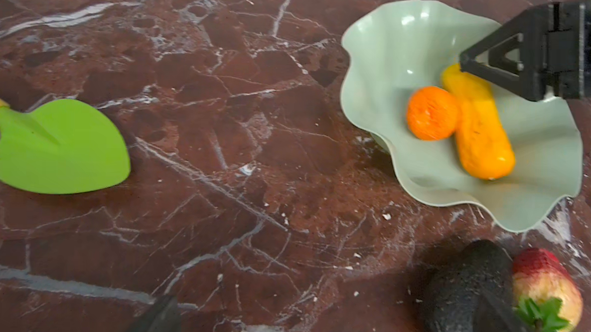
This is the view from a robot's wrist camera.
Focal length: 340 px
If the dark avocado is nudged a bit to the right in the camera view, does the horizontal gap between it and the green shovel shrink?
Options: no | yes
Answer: no
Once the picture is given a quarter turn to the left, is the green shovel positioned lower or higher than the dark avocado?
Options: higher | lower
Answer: lower
